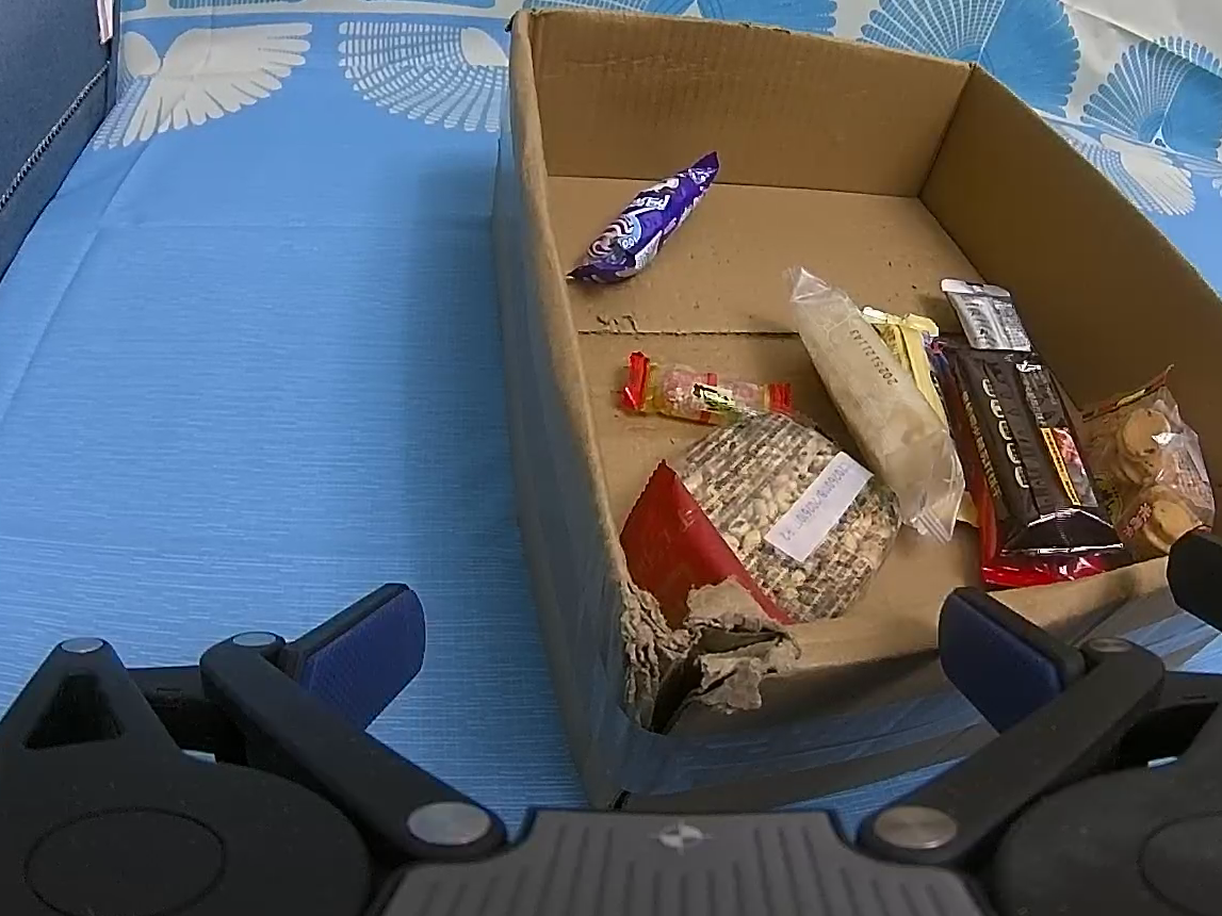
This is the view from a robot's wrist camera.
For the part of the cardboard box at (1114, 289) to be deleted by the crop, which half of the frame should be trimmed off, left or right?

right

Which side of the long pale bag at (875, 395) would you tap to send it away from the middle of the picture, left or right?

left

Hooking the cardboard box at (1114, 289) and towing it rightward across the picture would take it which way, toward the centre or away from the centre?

away from the centre

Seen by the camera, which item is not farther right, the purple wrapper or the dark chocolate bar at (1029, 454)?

the purple wrapper

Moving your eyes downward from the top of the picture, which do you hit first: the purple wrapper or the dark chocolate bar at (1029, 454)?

the purple wrapper

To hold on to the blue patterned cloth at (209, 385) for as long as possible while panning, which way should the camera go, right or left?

left

